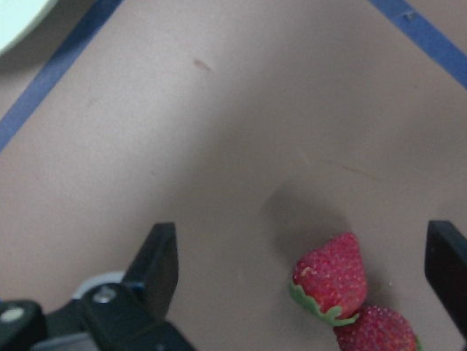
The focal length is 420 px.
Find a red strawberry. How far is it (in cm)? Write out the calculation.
Pixel: (328, 284)
Opposite edges: (320, 249), (336, 325)
Size in pixels = sqrt((336 - 320)**2 + (325 - 249)**2) = 78 px
Physical size ~ 3.0 cm
Distance = focal length * physical size / size in pixels = 420 * 3.0 / 78 = 16.2 cm
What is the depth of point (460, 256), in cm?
11.9
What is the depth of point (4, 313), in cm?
9.2
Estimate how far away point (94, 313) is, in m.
0.093
